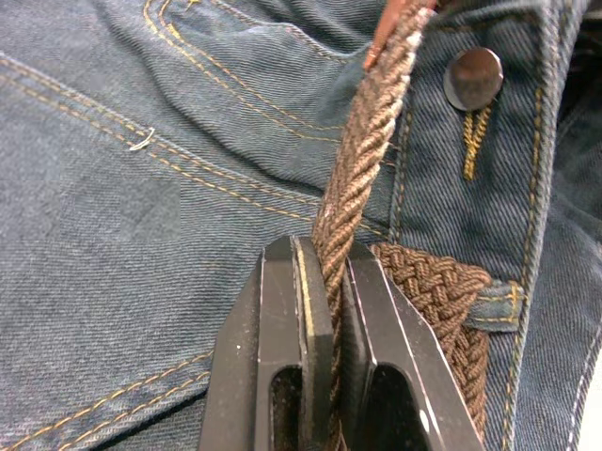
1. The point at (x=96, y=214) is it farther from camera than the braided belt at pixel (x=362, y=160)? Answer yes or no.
Yes
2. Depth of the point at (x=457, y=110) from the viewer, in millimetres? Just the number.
98
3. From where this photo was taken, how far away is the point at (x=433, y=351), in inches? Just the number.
2.4
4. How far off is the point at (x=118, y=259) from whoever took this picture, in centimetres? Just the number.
10.1
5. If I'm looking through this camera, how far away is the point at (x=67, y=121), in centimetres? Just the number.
12.1
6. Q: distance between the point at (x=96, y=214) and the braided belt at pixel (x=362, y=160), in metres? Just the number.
0.078
